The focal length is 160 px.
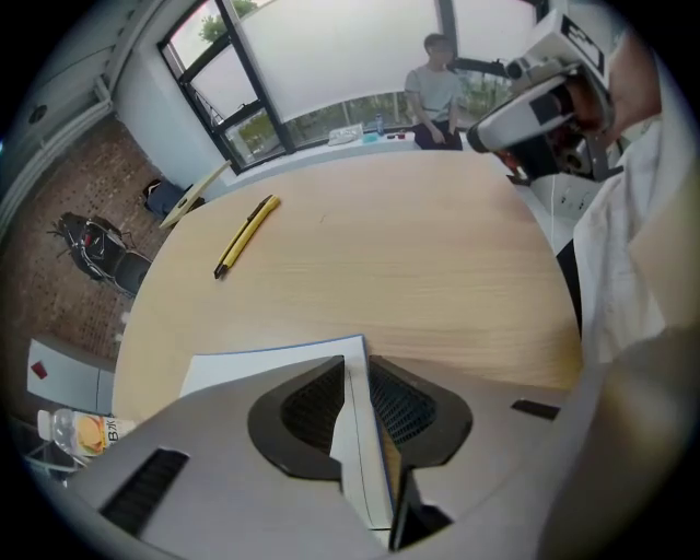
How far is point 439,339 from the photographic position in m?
0.11

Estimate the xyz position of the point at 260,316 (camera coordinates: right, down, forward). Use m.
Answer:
(-0.093, 0.038, 0.150)

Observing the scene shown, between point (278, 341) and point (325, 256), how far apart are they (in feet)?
0.31

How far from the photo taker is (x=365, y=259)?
0.15 meters

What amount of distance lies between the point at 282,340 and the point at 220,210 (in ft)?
1.30

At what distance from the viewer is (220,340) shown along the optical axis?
0.480 ft

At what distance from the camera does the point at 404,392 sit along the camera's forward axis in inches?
2.78

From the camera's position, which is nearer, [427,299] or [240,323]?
[427,299]

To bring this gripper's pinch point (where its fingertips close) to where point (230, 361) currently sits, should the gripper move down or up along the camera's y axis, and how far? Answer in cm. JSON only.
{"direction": "down", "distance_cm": 2.9}

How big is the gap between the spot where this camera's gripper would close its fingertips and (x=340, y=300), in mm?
50

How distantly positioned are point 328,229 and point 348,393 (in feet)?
0.54

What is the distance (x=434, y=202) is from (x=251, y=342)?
0.25 m

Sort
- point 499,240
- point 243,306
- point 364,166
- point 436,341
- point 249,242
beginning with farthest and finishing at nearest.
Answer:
point 364,166, point 249,242, point 243,306, point 499,240, point 436,341

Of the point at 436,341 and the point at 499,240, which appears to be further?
the point at 499,240

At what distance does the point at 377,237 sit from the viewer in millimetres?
165

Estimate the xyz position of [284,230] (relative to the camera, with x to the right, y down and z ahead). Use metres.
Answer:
(-0.093, -0.065, 0.207)

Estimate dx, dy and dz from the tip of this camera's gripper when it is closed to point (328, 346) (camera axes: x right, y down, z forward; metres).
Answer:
(-0.028, -0.001, 0.012)

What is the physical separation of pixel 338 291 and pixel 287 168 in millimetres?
1948

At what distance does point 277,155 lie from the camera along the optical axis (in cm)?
166.0

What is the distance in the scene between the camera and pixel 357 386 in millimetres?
103

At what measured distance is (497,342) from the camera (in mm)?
94

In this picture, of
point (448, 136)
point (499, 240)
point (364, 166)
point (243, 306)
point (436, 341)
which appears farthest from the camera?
point (448, 136)

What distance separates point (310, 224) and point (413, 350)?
180mm

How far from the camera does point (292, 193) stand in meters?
0.26

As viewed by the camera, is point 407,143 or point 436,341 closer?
point 436,341

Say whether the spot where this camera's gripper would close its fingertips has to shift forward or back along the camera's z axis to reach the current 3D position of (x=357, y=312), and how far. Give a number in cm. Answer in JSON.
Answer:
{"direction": "forward", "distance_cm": 2.2}

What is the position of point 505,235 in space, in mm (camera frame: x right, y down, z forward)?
(157, -44, 132)
